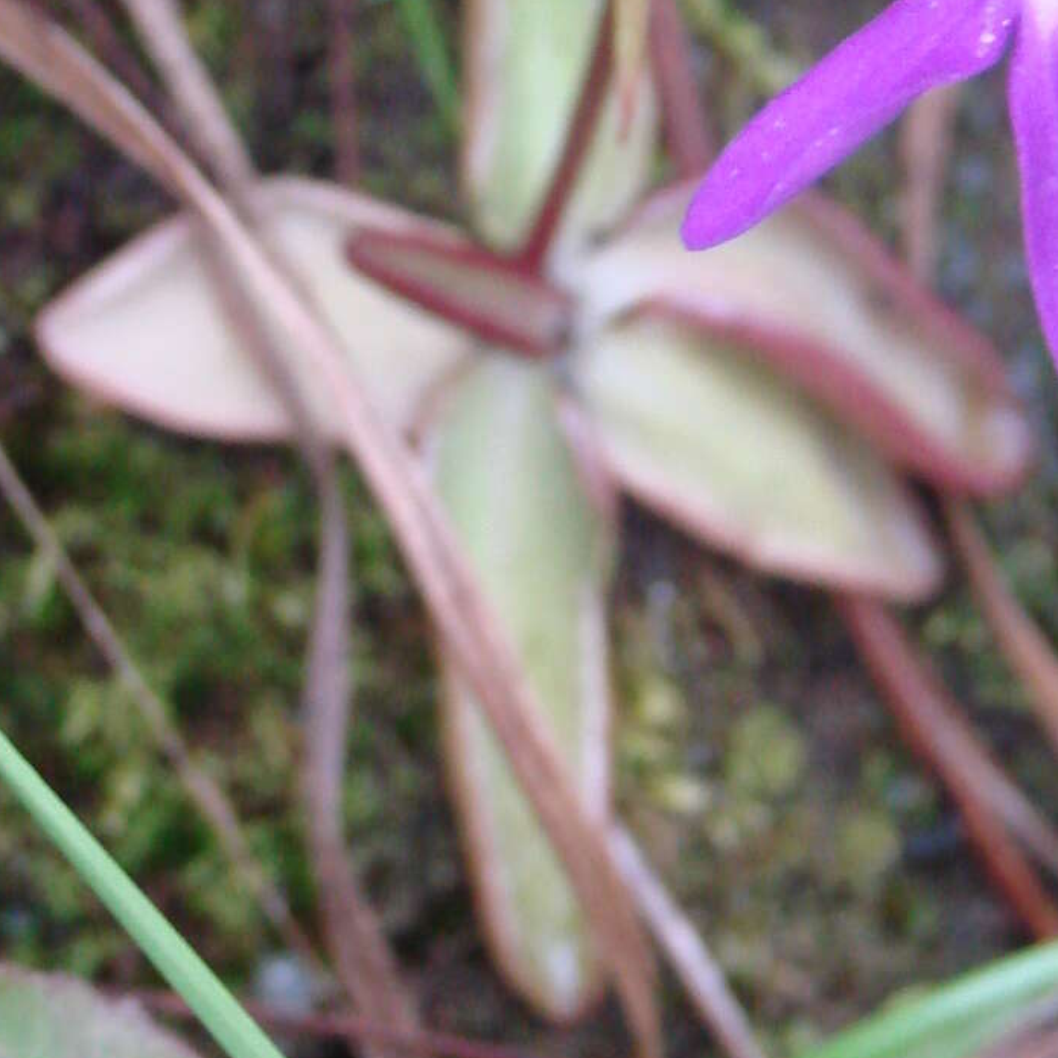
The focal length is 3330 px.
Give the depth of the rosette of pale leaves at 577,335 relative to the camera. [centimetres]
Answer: 22.6 cm
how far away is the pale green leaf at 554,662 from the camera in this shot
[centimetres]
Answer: 21.6 cm
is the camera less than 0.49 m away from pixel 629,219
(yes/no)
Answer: yes
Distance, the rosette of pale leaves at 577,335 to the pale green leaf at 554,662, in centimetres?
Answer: 2.3 cm
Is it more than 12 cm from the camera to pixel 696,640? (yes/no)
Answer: yes
